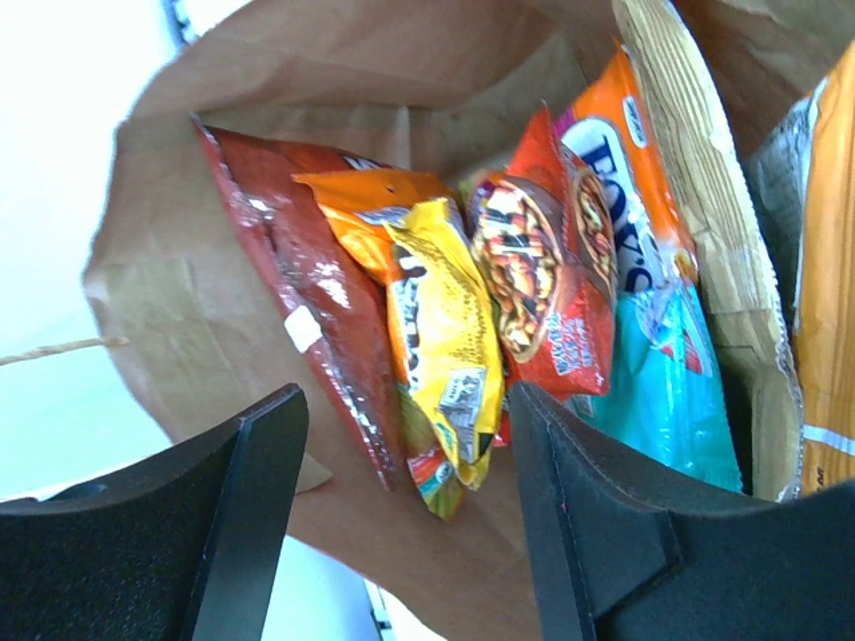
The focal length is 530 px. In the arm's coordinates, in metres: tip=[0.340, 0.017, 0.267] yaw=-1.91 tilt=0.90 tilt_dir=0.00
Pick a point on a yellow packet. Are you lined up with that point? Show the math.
Yellow packet: pixel (441, 313)
Going straight down, the gripper lands at: (472, 369)
Gap right in the picture ≈ -0.012 m
Gap up in the picture ≈ 0.021 m
Picture right, in the arm's axes = (cos(yaw), sin(yaw)) = (cos(-1.91), sin(-1.91)) = (-0.333, -0.943)
Picture up, in the arm's axes = (-sin(yaw), cos(yaw)) = (0.943, -0.333)
Move = gap right * picture right + gap up * picture up = -0.012 * (-0.333, -0.943) + 0.021 * (0.943, -0.333) = (0.024, 0.004) m
Goal = tip + move = (0.340, 0.017) + (0.024, 0.004) = (0.364, 0.021) m
Length of the move = sqrt(0.024^2 + 0.004^2) = 0.024 m
Lined up (within 0.02 m)? 0.024 >= 0.02, so no
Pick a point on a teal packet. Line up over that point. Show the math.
Teal packet: pixel (663, 403)
Going straight down, the gripper lands at: (472, 369)
Gap right in the picture ≈ 0.068 m
Gap up in the picture ≈ -0.008 m
Picture right, in the arm's axes = (cos(yaw), sin(yaw)) = (cos(-1.91), sin(-1.91)) = (-0.333, -0.943)
Picture up, in the arm's axes = (-sin(yaw), cos(yaw)) = (0.943, -0.333)
Move = gap right * picture right + gap up * picture up = 0.068 * (-0.333, -0.943) + (-0.008) * (0.943, -0.333) = (-0.030, -0.061) m
Goal = tip + move = (0.340, 0.017) + (-0.030, -0.061) = (0.310, -0.044) m
Length of the move = sqrt((-0.030)^2 + (-0.061)^2) = 0.068 m
Lined up already (within 0.02 m)? 0.068 >= 0.02, so no
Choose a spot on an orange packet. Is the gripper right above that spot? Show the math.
Orange packet: pixel (607, 130)
Going straight down, the gripper lands at: (472, 369)
Gap right in the picture ≈ 0.045 m
Gap up in the picture ≈ 0.103 m
Picture right, in the arm's axes = (cos(yaw), sin(yaw)) = (cos(-1.91), sin(-1.91)) = (-0.333, -0.943)
Picture up, in the arm's axes = (-sin(yaw), cos(yaw)) = (0.943, -0.333)
Move = gap right * picture right + gap up * picture up = 0.045 * (-0.333, -0.943) + 0.103 * (0.943, -0.333) = (0.082, -0.077) m
Goal = tip + move = (0.340, 0.017) + (0.082, -0.077) = (0.422, -0.060) m
Length of the move = sqrt(0.082^2 + (-0.077)^2) = 0.112 m
Lined up (within 0.02 m)? 0.112 >= 0.02, so no
